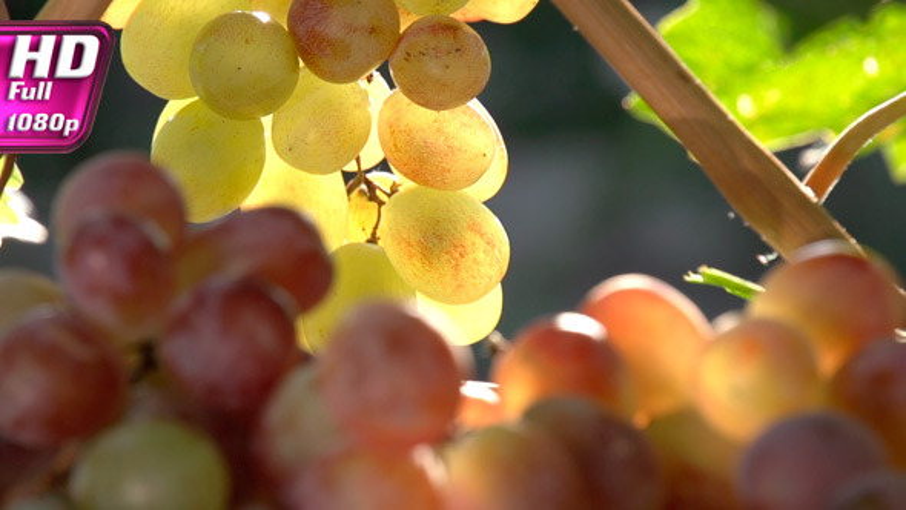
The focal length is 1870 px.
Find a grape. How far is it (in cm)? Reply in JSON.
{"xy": [261, 254], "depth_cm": 28.2}
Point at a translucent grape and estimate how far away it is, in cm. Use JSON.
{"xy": [390, 378], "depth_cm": 25.2}
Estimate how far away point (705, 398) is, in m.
0.277
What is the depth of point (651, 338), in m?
0.290
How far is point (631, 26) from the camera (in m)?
0.414
